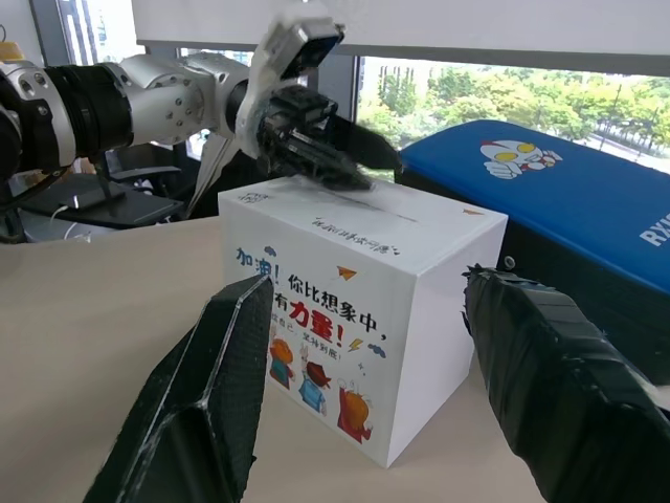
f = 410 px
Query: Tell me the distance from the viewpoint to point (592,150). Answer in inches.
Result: 16.9 inches
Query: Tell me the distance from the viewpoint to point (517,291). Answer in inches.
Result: 3.2 inches
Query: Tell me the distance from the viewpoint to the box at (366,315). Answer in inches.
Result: 9.5 inches
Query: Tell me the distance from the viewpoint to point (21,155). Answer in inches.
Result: 10.0 inches
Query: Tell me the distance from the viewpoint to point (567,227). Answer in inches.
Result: 14.1 inches
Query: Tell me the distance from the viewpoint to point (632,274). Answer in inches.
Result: 12.6 inches
